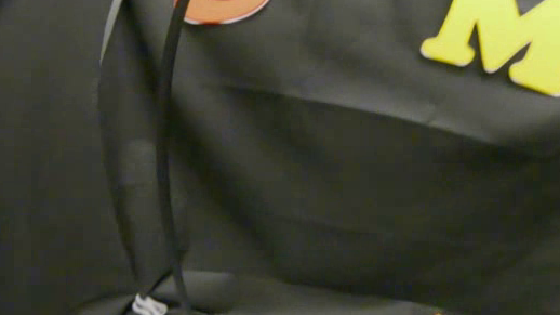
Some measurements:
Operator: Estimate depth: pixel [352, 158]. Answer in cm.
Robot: 73.9 cm
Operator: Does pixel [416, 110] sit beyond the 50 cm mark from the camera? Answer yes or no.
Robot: yes
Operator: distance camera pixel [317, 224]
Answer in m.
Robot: 0.831 m
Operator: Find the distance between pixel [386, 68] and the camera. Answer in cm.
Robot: 65.7 cm
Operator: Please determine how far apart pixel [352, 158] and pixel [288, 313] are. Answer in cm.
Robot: 59.7 cm
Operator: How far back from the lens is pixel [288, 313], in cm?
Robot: 97.0 cm
